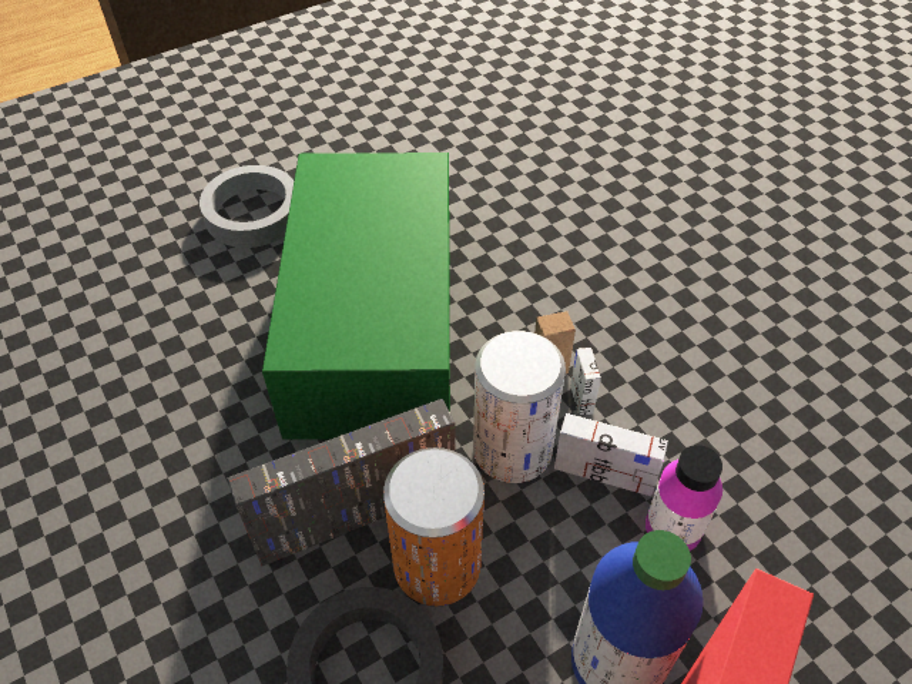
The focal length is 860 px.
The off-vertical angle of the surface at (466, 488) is 90 degrees.
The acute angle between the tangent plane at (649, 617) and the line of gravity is 30 degrees.
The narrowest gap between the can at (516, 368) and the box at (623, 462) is 0.004 m.
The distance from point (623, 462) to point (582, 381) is 0.081 m.
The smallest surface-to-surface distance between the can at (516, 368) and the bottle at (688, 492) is 0.087 m.
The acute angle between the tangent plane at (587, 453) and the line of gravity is 0 degrees.
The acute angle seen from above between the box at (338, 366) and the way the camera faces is 0 degrees.
